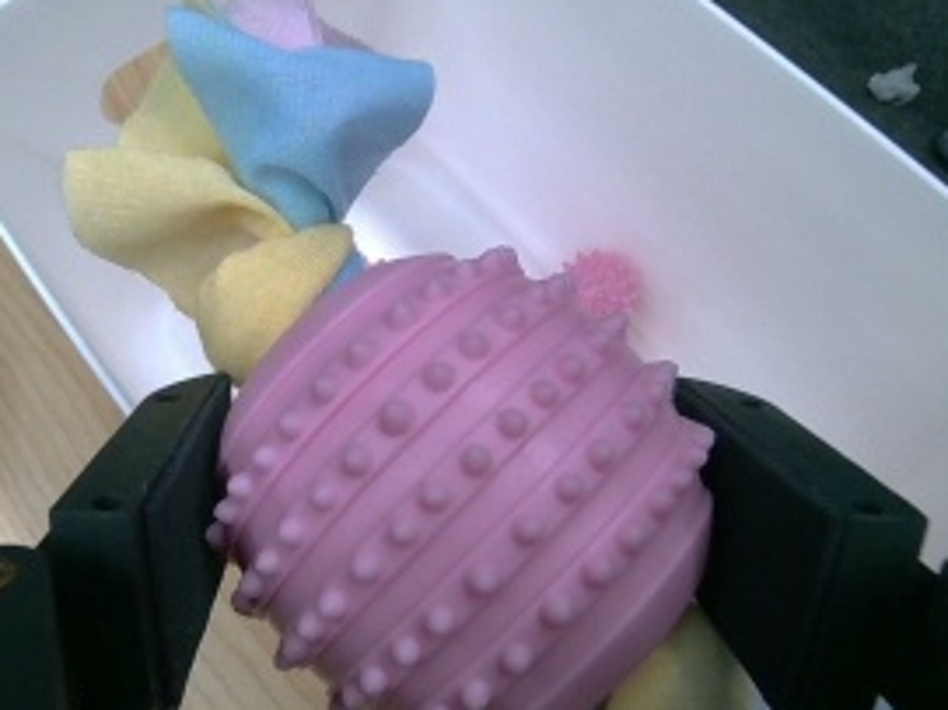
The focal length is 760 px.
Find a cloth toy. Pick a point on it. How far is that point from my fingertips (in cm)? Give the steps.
Where the fingertips would meet: at (447, 449), depth ≈ 11.2 cm
Cloth toy: at (467, 505), depth ≈ 7.4 cm
Ahead = object depth - fingertip depth = 7.4 - 11.2 = -3.8 cm
Right of the fingertips ≈ -0.1 cm
Down from the fingertips ≈ 0.3 cm
Straight-line distance = √(ahead² + right² + down²) = √((-3.8)² + (-0.1)² + 0.3²) = 3.8 cm
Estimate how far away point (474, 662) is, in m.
0.07
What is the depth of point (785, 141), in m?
0.21
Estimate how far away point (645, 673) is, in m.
0.08
